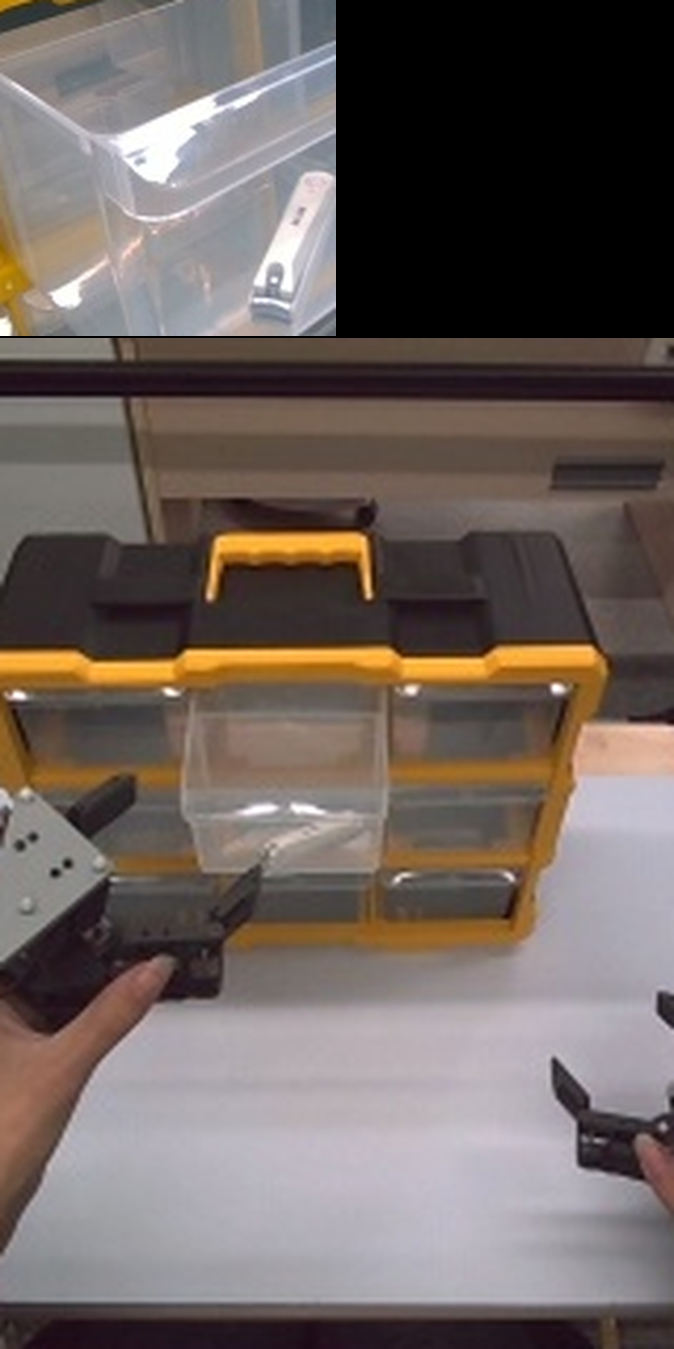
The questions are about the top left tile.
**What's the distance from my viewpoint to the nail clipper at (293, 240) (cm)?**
16.7 cm.

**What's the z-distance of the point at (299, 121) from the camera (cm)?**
12.6 cm.

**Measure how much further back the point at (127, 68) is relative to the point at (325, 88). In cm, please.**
7.4 cm.

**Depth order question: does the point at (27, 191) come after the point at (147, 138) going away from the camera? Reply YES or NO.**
YES.

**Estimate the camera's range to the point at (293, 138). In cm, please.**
12.5 cm.

